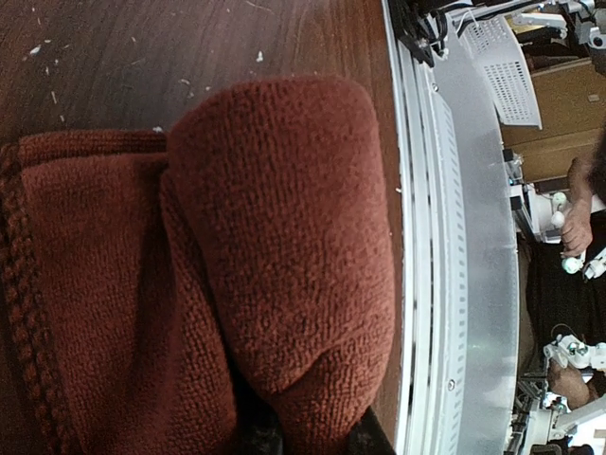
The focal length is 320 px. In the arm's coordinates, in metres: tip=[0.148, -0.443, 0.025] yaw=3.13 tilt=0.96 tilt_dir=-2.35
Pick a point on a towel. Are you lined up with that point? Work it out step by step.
Towel: pixel (218, 246)
Where the gripper would land, going straight down: (270, 387)
Error right in the picture: about -0.043 m
Error up in the picture: about 0.042 m
Picture right, in the arm's axes = (cos(yaw), sin(yaw)) = (cos(3.13), sin(3.13)) = (-1.000, 0.012)
Picture up, in the arm's axes = (-sin(yaw), cos(yaw)) = (-0.012, -1.000)
Move = error right * picture right + error up * picture up = -0.043 * (-1.000, 0.012) + 0.042 * (-0.012, -1.000) = (0.042, -0.043) m
Target = tip + move = (0.148, -0.443) + (0.042, -0.043) = (0.190, -0.486) m
Length of the move = sqrt(0.042^2 + (-0.043)^2) = 0.060 m
Lined up (within 0.02 m)? 0.060 >= 0.02, so no
